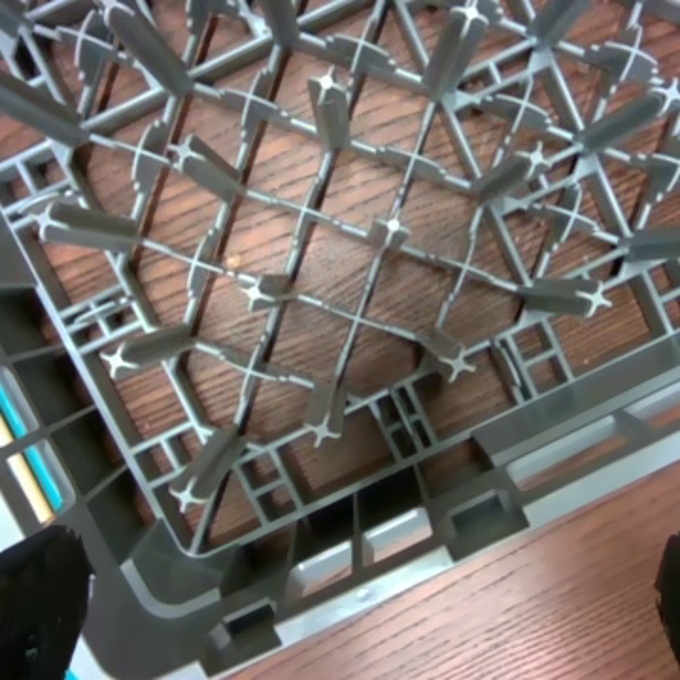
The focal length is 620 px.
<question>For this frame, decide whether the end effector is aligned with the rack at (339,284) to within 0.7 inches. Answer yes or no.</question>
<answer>No.</answer>
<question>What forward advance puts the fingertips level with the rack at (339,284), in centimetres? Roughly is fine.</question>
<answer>~20 centimetres.</answer>
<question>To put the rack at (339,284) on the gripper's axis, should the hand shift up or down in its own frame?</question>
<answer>Down.</answer>
